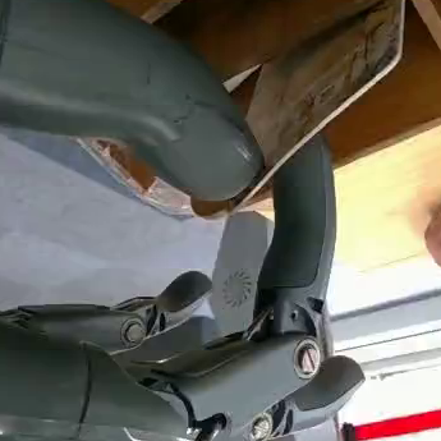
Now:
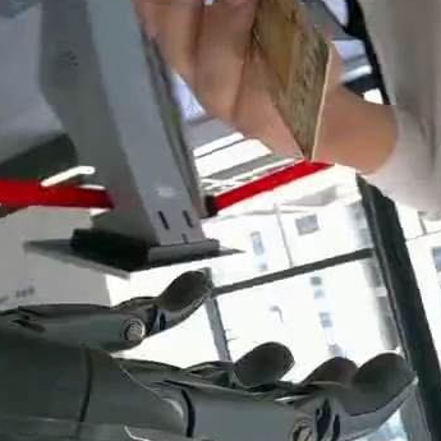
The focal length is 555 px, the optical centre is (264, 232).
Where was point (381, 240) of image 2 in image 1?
out of view
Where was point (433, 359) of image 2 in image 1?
out of view
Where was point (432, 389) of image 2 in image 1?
out of view
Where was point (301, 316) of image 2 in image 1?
out of view
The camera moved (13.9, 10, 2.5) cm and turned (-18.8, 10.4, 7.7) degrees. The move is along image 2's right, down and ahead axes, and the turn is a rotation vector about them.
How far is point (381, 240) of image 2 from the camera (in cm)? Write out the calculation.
In image 1: out of view, so can't triangulate
Depth by eye: about 343.7 cm
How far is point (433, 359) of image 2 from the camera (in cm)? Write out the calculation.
In image 1: out of view, so can't triangulate
Depth by eye: about 342.4 cm
